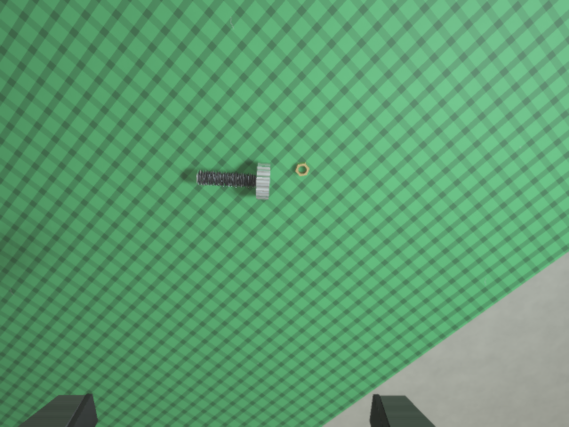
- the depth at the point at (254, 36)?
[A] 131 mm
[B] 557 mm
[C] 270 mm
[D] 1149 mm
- [C] 270 mm
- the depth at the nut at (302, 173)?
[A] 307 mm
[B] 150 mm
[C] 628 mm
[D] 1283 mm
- [A] 307 mm
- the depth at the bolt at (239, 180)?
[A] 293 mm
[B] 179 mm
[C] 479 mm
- [A] 293 mm
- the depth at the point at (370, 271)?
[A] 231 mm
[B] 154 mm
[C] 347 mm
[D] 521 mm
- [C] 347 mm
